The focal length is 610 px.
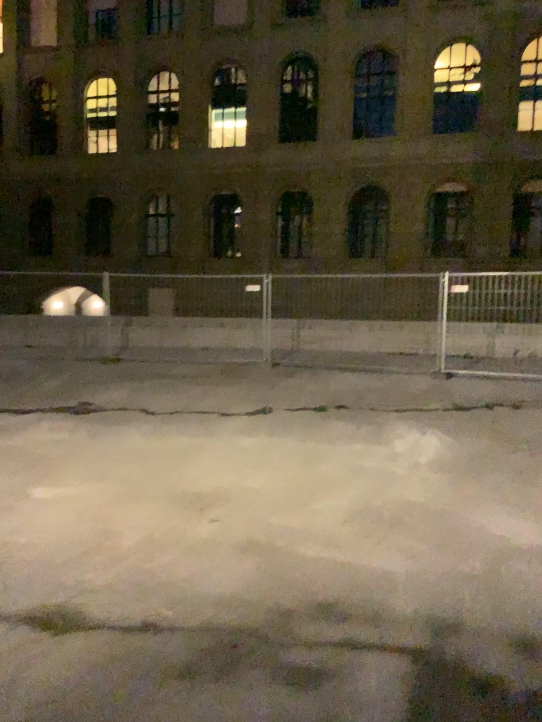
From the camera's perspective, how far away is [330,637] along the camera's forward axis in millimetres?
2789

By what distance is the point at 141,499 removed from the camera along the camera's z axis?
4.65 meters

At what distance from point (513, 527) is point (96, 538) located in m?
2.75

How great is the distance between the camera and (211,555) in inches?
146

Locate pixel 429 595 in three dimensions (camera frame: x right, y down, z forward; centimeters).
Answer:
(84, 127, 318)

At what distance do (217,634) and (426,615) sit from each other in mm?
1025

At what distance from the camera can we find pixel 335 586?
3287 millimetres

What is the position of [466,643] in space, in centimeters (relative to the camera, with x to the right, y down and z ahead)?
(88, 130, 272)

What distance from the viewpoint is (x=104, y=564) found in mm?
3582

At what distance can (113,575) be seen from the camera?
3.44 m

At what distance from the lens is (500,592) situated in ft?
10.4

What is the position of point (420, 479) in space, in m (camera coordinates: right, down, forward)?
(1.23, 1.03, 4.94)

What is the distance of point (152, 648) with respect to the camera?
2.72 m

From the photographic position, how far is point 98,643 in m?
2.77

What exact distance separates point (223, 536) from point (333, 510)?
0.90 meters
